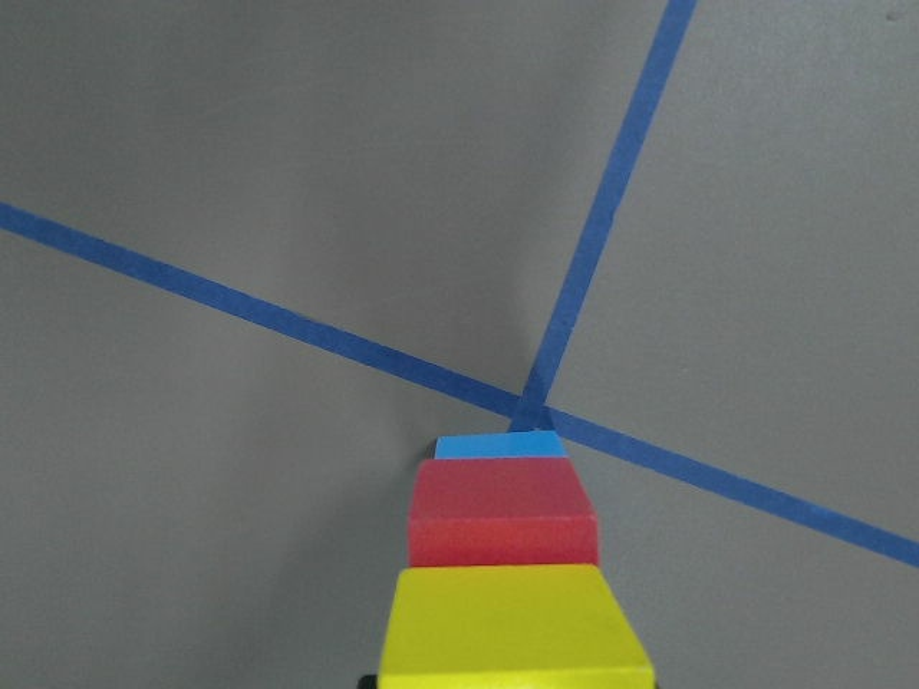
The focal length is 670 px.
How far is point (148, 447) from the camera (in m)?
0.274
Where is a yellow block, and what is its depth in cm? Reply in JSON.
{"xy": [501, 623], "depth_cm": 14.2}
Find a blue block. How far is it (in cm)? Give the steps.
Pixel: (496, 447)
Edges: (435, 446), (561, 443)
Span in pixels = sqrt((561 - 435)^2 + (446 - 443)^2) = 126 px
Real span: about 4.8 cm
Depth = focal length * real span / span in pixels = 670 * 4.8 / 126 = 25.5 cm
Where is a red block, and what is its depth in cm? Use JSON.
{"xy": [501, 514], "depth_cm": 17.4}
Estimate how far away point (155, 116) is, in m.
0.254
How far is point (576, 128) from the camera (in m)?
0.251
